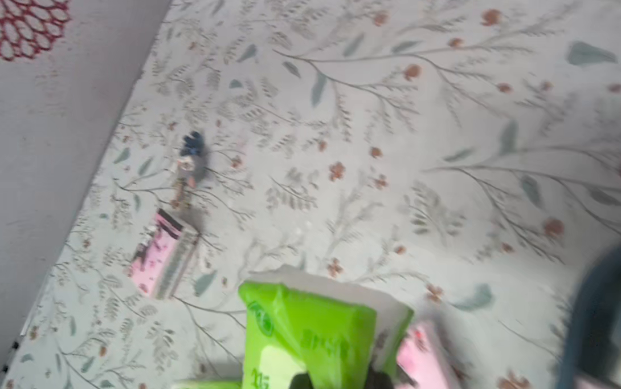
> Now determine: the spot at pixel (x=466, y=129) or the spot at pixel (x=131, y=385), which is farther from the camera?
spot at pixel (x=131, y=385)
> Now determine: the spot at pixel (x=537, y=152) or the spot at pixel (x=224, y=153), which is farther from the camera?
spot at pixel (x=224, y=153)
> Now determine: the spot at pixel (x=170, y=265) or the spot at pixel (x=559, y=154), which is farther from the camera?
spot at pixel (x=170, y=265)
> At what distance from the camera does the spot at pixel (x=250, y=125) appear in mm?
423
